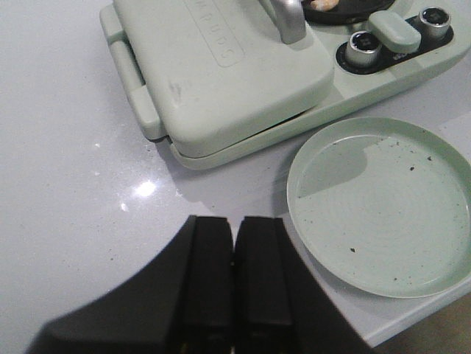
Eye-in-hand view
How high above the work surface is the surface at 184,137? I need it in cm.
8.9cm
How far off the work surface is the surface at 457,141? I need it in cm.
0.0cm
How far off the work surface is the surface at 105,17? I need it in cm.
8.8cm
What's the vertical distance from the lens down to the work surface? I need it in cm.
34.7cm
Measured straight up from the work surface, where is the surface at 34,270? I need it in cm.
0.0cm
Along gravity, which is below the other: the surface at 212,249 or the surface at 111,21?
the surface at 111,21
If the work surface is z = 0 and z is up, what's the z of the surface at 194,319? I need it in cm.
26.9cm
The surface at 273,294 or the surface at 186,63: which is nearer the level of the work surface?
the surface at 186,63
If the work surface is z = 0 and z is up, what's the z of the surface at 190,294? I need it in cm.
26.4cm
